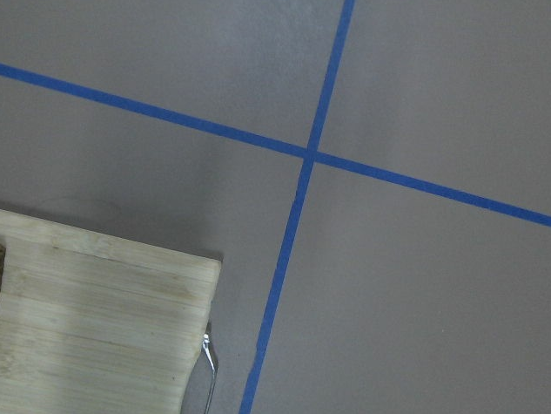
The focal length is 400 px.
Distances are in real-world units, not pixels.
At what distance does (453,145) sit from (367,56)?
0.12 metres

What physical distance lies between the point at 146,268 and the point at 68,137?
0.14 metres

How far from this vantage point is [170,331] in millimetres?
345

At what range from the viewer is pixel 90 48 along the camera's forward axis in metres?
0.37

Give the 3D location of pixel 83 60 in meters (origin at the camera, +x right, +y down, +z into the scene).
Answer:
(-0.175, -0.133, 0.366)

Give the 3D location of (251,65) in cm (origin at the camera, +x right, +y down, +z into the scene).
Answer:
(-2.2, -13.4, 38.1)

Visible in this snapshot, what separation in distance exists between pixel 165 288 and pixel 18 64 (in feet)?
0.79

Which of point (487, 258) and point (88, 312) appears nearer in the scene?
point (88, 312)

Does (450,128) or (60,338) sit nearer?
(60,338)

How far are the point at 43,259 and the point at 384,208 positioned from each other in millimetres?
306

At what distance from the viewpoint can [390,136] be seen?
391 millimetres

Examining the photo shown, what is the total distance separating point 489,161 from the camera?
15.70 inches

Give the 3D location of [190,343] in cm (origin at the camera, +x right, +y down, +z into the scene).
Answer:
(-7.3, 11.7, 34.6)

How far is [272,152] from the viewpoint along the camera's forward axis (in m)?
0.38

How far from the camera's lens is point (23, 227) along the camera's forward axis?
0.34 meters

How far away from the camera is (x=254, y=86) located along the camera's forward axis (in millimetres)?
380

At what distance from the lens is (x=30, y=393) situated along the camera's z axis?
13.05 inches

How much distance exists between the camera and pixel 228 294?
369mm

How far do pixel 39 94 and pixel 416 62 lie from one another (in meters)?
0.36

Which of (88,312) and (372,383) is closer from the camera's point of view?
(88,312)

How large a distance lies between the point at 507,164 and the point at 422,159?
0.09 m
